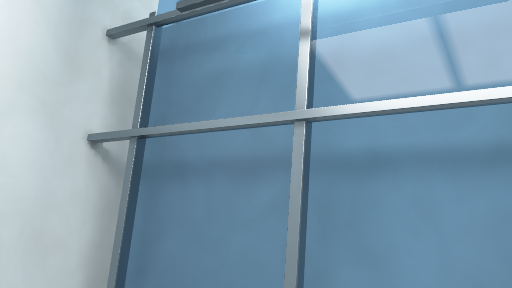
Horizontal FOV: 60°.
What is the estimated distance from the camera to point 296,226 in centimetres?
151.0

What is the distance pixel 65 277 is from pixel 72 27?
1.184m

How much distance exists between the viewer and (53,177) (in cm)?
202.9

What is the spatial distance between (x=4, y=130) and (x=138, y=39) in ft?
3.093

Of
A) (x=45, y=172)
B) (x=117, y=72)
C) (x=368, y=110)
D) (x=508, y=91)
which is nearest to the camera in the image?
(x=508, y=91)

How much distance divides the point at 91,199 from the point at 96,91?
0.543 meters

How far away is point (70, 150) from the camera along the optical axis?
2112mm

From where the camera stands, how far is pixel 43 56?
2024mm

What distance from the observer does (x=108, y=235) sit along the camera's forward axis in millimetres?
2268

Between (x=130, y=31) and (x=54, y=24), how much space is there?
35.4cm

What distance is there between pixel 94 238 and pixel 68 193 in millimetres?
270

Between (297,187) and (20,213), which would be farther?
(20,213)

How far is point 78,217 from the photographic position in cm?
212.7

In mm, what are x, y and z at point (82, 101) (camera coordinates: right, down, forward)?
(-850, -208, 2186)

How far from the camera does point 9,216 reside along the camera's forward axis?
184.9cm

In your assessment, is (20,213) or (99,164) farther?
(99,164)

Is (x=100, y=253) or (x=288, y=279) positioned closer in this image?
(x=288, y=279)

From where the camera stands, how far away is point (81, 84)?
2187 mm

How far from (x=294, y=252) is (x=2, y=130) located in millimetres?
1299

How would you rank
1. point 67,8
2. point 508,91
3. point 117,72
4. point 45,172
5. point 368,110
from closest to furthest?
point 508,91 → point 368,110 → point 45,172 → point 67,8 → point 117,72

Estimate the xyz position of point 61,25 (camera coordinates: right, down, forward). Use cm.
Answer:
(-92.1, -56.1, 211.3)

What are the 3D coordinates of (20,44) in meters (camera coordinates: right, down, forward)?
(-1.021, -0.432, 1.935)

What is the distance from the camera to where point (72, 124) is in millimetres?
2130
